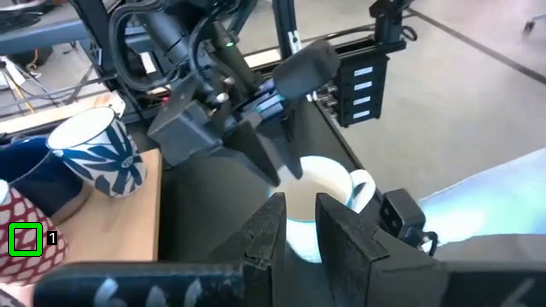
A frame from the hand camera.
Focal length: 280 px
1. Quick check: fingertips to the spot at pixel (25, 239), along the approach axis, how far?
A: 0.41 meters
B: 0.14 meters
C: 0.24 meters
B
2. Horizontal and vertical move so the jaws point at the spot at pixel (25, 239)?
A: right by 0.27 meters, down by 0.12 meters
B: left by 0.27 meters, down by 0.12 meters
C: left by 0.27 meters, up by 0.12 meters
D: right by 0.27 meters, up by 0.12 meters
B
